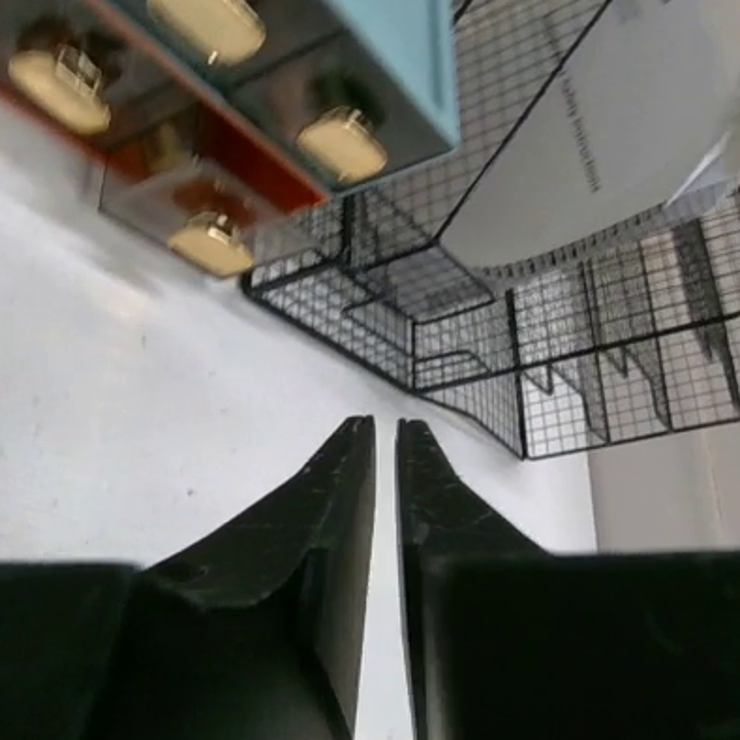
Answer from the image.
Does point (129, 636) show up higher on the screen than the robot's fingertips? No
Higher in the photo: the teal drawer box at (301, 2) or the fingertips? The teal drawer box at (301, 2)
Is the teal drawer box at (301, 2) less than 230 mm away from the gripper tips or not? Yes
